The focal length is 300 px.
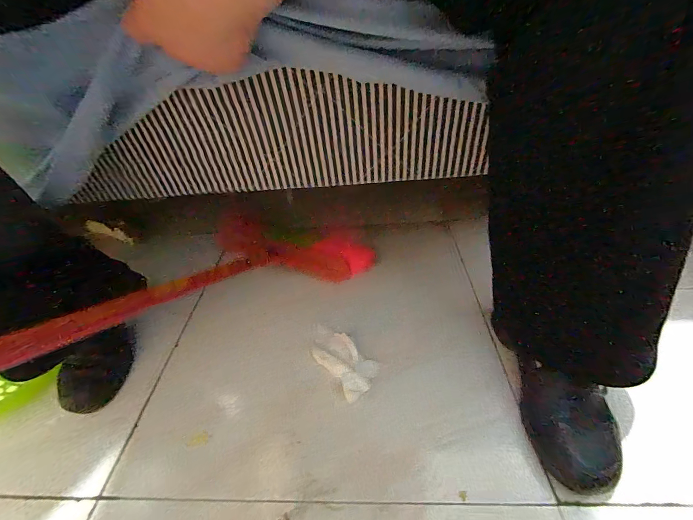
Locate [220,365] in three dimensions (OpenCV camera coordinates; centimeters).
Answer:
(-22.1, 18.6, 51.8)

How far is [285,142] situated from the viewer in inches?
14.96

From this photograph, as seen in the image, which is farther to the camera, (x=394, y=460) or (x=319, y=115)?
(x=394, y=460)

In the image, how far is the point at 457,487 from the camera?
14.52 inches

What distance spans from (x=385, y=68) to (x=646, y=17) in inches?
8.16

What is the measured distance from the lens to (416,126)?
36.9cm

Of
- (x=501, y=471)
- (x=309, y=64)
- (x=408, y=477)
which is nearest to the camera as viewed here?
(x=309, y=64)

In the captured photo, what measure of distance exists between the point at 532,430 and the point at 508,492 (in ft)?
0.24

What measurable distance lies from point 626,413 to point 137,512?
0.60 metres

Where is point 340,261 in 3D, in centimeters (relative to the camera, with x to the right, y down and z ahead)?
(-1.0, 0.3, 51.0)

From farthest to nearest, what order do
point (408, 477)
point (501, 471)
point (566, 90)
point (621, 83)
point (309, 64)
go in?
1. point (408, 477)
2. point (501, 471)
3. point (309, 64)
4. point (566, 90)
5. point (621, 83)

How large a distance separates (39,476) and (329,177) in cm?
53.4

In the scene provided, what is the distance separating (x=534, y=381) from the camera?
14.98 inches

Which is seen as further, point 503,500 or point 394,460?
point 394,460

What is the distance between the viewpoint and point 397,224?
0.49m

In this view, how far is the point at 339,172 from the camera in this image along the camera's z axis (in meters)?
0.41

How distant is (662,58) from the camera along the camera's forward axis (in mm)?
200

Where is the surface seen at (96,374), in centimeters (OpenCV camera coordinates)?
(-35.6, 16.2, 42.0)

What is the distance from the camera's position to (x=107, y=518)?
0.33 meters

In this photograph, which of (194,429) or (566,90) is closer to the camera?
(566,90)

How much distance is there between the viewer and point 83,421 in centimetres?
41.5

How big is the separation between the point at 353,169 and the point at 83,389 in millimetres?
477

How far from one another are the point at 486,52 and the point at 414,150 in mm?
128
